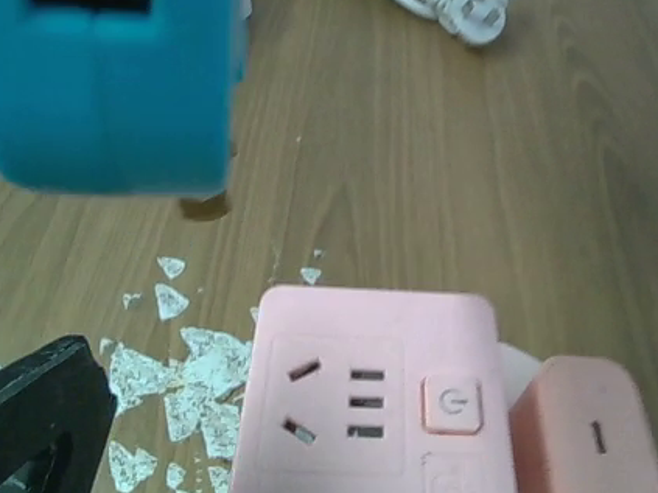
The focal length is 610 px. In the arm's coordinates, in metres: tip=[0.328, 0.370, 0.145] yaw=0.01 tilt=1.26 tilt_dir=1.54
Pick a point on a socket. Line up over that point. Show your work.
Socket: at (371, 406)
Where the gripper would land: (371, 465)
Error right in the picture ~ -0.001 m
Error up in the picture ~ 0.012 m
Picture right, in the arm's axes = (cos(yaw), sin(yaw)) = (cos(0.01), sin(0.01)) = (1.000, 0.010)
Picture up, in the arm's axes = (-sin(yaw), cos(yaw)) = (-0.010, 1.000)
Move = error right * picture right + error up * picture up = -0.001 * (1.000, 0.010) + 0.012 * (-0.010, 1.000) = (-0.001, 0.012) m
Goal = tip + move = (0.328, 0.370) + (-0.001, 0.012) = (0.327, 0.382) m
Distance to move = sqrt((-0.001)**2 + 0.012**2) = 0.012 m
Lined up before moving (within 0.02 m)? 0.012 < 0.02, so yes
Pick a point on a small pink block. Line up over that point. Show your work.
Small pink block: at (591, 445)
Where the gripper would land: (371, 465)
Error right in the picture ~ 0.055 m
Error up in the picture ~ 0.011 m
Picture right, in the arm's axes = (cos(yaw), sin(yaw)) = (cos(0.01), sin(0.01)) = (1.000, 0.010)
Picture up, in the arm's axes = (-sin(yaw), cos(yaw)) = (-0.010, 1.000)
Move = error right * picture right + error up * picture up = 0.055 * (1.000, 0.010) + 0.011 * (-0.010, 1.000) = (0.055, 0.012) m
Goal = tip + move = (0.328, 0.370) + (0.055, 0.012) = (0.383, 0.382) m
Distance to move = sqrt(0.055**2 + 0.012**2) = 0.056 m
Lined up before moving (within 0.02 m)? 0.056 >= 0.02, so no
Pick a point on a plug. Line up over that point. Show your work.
Plug: at (475, 16)
Where the gripper would land: (371, 465)
Error right in the picture ~ 0.062 m
Error up in the picture ~ 0.273 m
Picture right, in the arm's axes = (cos(yaw), sin(yaw)) = (cos(0.01), sin(0.01)) = (1.000, 0.010)
Picture up, in the arm's axes = (-sin(yaw), cos(yaw)) = (-0.010, 1.000)
Move = error right * picture right + error up * picture up = 0.062 * (1.000, 0.010) + 0.273 * (-0.010, 1.000) = (0.059, 0.274) m
Goal = tip + move = (0.328, 0.370) + (0.059, 0.274) = (0.387, 0.644) m
Distance to move = sqrt(0.059**2 + 0.274**2) = 0.280 m
Lined up before moving (within 0.02 m)? 0.280 >= 0.02, so no
